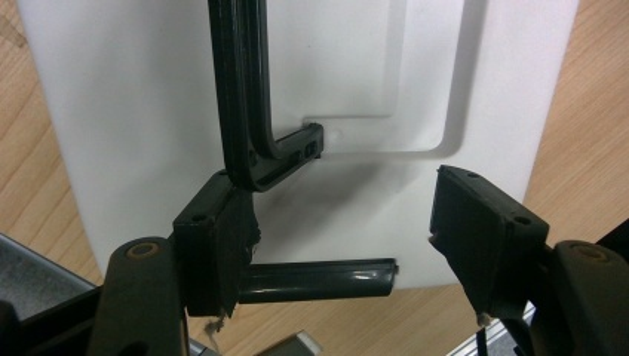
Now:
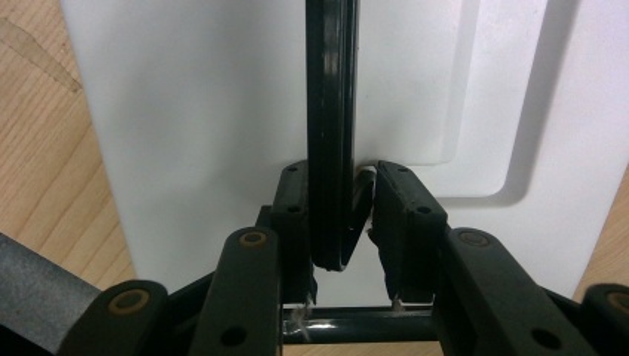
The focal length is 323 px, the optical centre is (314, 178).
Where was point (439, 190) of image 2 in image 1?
[384, 145]
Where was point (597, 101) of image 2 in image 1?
[518, 57]
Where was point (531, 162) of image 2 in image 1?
[465, 115]
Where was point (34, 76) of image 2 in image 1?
out of view
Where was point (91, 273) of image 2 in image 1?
[40, 243]
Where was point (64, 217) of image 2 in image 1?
[10, 182]
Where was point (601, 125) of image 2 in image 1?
[523, 80]
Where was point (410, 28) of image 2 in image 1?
out of view
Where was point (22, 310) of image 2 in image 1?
out of view
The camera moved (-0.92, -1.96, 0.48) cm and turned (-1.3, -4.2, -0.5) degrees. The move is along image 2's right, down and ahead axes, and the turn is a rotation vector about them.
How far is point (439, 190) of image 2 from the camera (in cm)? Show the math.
Same point in image 1: (384, 145)
Lens distortion: small
Without the rotation = (384, 145) rotated by (1.3, 4.2, 0.5) degrees = (410, 138)
Shift in y = 138 - 190 = -52 px
Pixels from centre = 138 - 178 = -40 px
Depth = (focal length · move down - pixels from centre · move ahead) / shift = (323 · (-1.96) - (-40) · 0.48) / (-52) = (-633.08 - (-19.2)) / (-52) = -613.88 / (-52) = 11.8 cm
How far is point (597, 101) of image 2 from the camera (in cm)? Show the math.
Same point in image 1: (518, 57)
Lens distortion: small
Without the rotation = (518, 57) rotated by (1.3, 4.2, 0.5) degrees = (556, 44)
Shift in y = 44 - 101 = -57 px
Pixels from centre = 44 - 178 = -134 px
Depth = (focal length · move down - pixels from centre · move ahead) / shift = (323 · (-1.96) - (-134) · 0.48) / (-57) = (-633.08 - (-64.32)) / (-57) = -568.76 / (-57) = 10.0 cm
